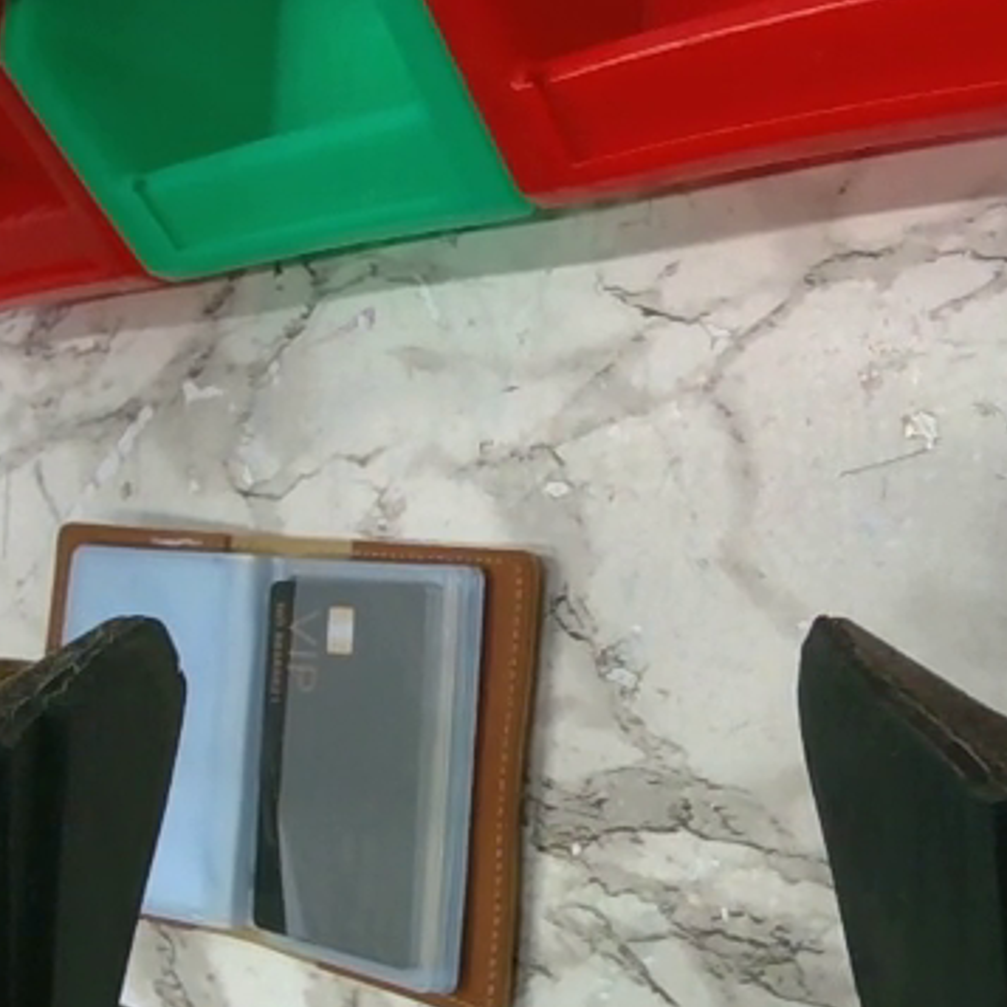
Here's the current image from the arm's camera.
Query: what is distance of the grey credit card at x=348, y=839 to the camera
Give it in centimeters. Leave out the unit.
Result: 28.3
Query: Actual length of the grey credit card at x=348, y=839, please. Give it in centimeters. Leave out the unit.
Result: 8.5
